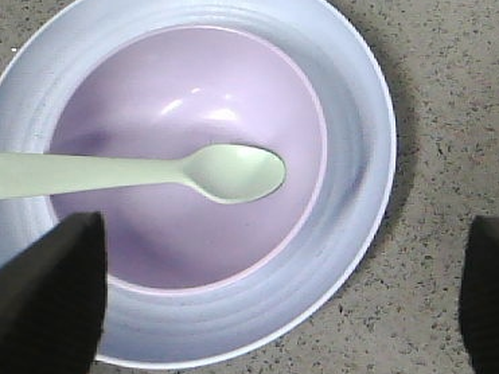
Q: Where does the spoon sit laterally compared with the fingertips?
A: 2.8 centimetres left.
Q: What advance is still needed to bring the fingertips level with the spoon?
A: Around 20.2 centimetres.
